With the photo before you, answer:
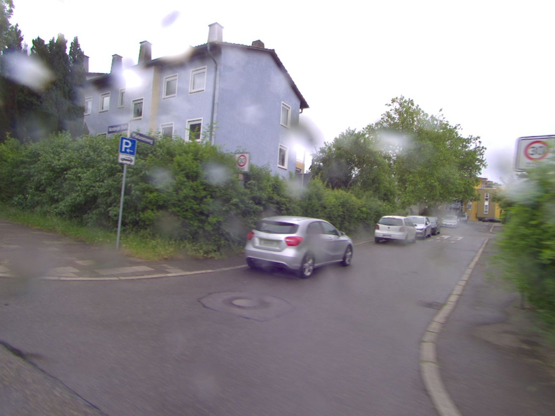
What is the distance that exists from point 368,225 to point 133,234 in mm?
15718

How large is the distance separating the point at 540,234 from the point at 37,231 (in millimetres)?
12321

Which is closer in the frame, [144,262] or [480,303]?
[480,303]

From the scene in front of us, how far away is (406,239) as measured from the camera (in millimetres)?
17551

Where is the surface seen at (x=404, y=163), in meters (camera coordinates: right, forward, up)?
(16.97, 45.91, 5.67)

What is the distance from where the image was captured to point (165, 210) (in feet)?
31.3

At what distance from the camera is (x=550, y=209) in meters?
4.29

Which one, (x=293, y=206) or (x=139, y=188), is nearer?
(x=139, y=188)

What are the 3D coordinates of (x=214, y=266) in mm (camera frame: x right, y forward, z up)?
(-1664, 9022, -1486)

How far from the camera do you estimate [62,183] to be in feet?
38.8

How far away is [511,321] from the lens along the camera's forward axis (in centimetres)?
573

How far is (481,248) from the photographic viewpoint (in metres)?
18.6

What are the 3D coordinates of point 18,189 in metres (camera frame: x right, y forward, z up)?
(-10.17, 13.42, 0.70)

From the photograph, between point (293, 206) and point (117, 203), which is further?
point (293, 206)

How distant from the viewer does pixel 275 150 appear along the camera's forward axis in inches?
873

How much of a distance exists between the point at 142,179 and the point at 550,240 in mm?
8807

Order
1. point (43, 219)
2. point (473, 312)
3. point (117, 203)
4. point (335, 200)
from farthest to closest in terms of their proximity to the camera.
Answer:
point (335, 200), point (43, 219), point (117, 203), point (473, 312)

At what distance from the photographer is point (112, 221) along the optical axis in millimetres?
10332

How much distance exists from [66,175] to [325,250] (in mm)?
9217

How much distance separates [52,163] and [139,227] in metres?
4.61

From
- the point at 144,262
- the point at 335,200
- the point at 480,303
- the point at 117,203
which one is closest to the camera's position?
the point at 480,303

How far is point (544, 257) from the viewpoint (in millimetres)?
4236

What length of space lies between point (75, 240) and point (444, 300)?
963 cm
